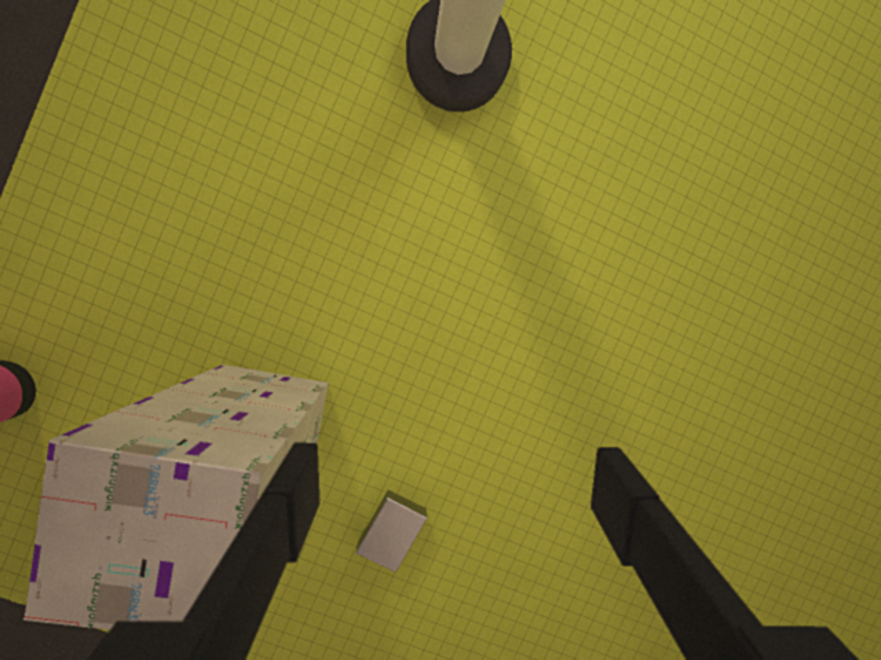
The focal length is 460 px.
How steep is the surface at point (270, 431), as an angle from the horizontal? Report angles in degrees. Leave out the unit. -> 90
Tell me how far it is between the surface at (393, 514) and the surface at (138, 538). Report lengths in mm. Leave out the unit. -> 236
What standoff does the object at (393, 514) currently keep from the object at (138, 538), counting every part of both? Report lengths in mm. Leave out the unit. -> 69
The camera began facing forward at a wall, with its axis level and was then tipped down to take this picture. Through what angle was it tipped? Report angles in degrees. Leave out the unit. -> 83
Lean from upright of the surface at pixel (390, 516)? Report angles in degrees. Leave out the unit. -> 90
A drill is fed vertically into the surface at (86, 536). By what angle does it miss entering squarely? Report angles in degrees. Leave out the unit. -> 0
